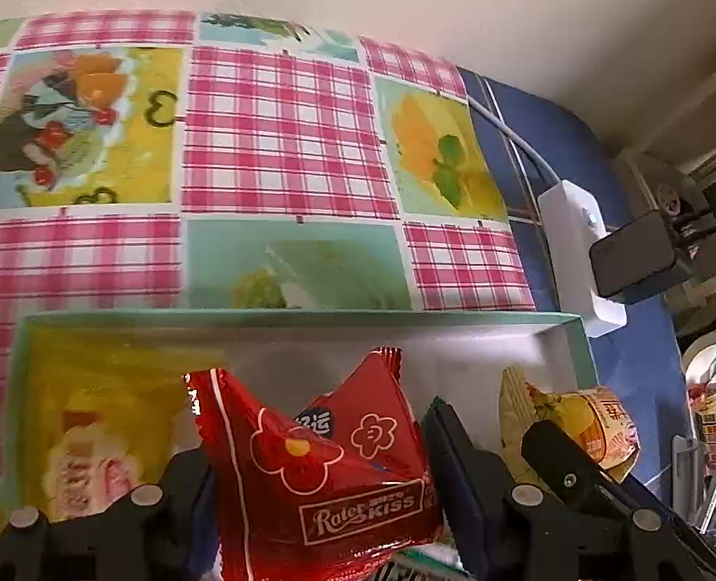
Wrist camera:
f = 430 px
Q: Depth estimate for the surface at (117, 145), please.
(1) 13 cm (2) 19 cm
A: (2) 19 cm
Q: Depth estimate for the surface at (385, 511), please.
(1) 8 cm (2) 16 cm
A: (1) 8 cm
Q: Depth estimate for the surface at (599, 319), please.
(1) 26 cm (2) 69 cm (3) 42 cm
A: (1) 26 cm
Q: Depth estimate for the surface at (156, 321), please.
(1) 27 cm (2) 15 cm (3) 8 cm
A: (2) 15 cm
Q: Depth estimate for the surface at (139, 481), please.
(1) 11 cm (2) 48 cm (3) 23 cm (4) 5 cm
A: (1) 11 cm
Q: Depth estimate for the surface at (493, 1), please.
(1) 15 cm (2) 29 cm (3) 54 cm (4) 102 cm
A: (2) 29 cm
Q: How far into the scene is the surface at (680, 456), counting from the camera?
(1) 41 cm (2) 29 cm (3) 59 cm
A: (2) 29 cm
